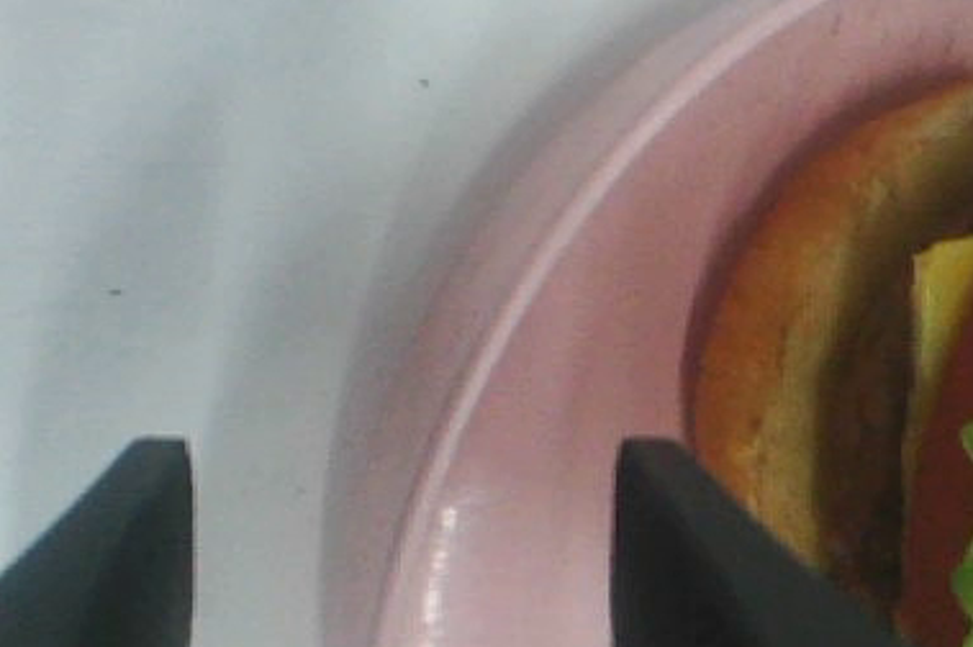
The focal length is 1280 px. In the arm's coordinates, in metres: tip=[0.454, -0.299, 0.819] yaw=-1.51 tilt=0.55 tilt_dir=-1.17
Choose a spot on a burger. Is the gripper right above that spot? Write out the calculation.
Burger: pixel (958, 383)
Going straight down, the gripper lands at: (188, 364)
Offset right in the image ≈ 0.086 m
Offset up in the image ≈ -0.002 m
Image right, in the arm's axes = (cos(yaw), sin(yaw)) = (cos(-1.51), sin(-1.51)) = (0.061, -0.998)
Image up, in the arm's axes = (-sin(yaw), cos(yaw)) = (0.998, 0.061)
Move = offset right × image right + offset up × image up = 0.086 × (0.061, -0.998) + (-0.002) × (0.998, 0.061) = (0.003, -0.086) m
Target = tip + move = (0.454, -0.299) + (0.003, -0.086) = (0.457, -0.385) m
Length of the move = √(0.003² + (-0.086)²) = 0.086 m
Lined up (within 0.02 m)? 0.086 ≥ 0.02, so no
